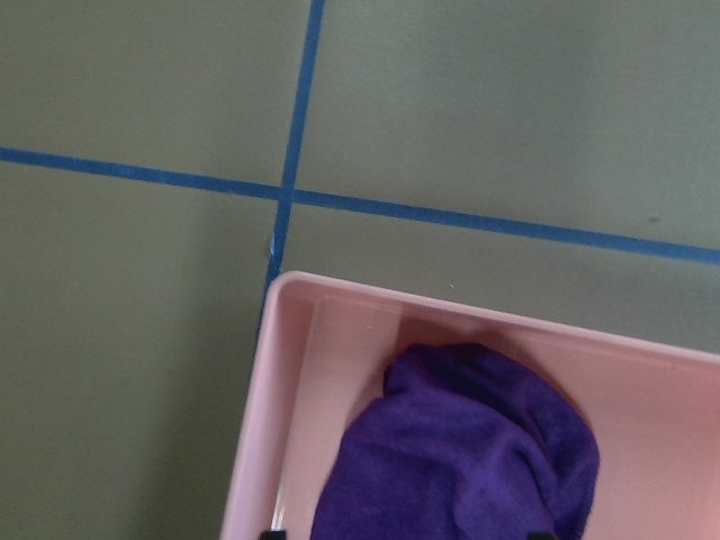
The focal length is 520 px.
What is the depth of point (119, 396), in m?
0.38
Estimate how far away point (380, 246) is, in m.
0.37
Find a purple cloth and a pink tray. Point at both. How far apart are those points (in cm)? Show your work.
Purple cloth: pixel (473, 451), depth ~ 30.9 cm
Pink tray: pixel (339, 339), depth ~ 36.5 cm
Gap in the image plane ~ 10.1 cm
Depth gap = 36.5 - 30.9 = 5.6 cm
Distance = sqrt(gap in the image plane**2 + depth gap**2) = sqrt(10.1**2 + 5.6**2) = 11.5 cm
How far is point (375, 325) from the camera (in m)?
0.36
